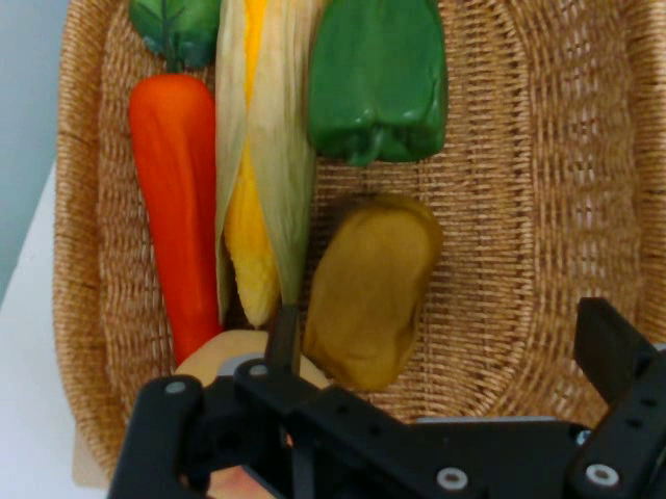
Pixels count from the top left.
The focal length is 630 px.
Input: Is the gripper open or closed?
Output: It's open.
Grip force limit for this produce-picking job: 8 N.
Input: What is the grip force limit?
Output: The grip force limit is 8 N.
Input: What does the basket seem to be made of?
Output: It seems to be made of woven wicker.
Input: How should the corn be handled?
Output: Grip it gently around the middle so the husk leaves don't tear or bend.
Input: How much distance lies between the green pepper at (378, 79) and the peach at (225, 349), point to point (cm)?
Output: 14.1
Input: camera to the corn cob at (259, 155) distance pls
Answer in cm.
Output: 29.8
